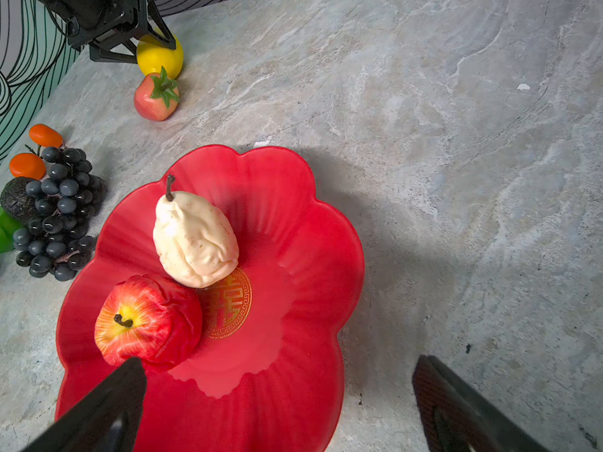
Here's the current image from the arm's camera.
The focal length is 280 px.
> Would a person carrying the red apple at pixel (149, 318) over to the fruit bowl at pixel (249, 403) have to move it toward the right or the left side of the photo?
right
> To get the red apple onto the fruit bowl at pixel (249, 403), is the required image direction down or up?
down
